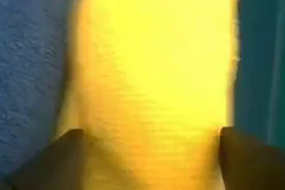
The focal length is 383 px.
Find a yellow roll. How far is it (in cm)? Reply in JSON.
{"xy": [157, 39], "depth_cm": 10.1}
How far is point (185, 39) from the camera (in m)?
0.103
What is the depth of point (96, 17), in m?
0.104
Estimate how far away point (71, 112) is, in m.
0.107
